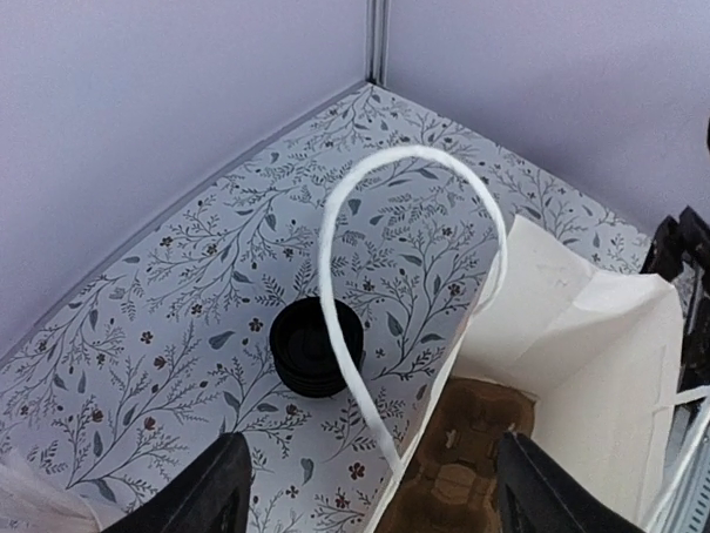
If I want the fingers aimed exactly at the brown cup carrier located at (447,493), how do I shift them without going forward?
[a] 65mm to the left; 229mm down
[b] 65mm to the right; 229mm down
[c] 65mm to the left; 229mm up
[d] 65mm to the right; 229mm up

[b] 65mm to the right; 229mm down

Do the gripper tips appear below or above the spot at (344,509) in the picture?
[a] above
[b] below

[a] above

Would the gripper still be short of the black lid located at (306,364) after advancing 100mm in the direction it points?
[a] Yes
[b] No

[a] Yes

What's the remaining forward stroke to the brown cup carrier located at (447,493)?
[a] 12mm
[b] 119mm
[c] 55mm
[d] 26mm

[b] 119mm

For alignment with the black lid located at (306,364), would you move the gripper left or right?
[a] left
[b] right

[a] left

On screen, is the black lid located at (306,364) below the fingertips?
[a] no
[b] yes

[a] no

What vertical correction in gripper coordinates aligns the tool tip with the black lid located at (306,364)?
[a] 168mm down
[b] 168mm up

[a] 168mm down

